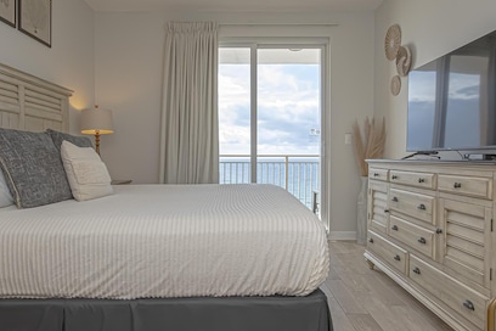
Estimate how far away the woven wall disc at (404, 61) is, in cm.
352.9
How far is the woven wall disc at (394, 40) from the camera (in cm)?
381.8
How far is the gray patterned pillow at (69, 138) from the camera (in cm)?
258.6
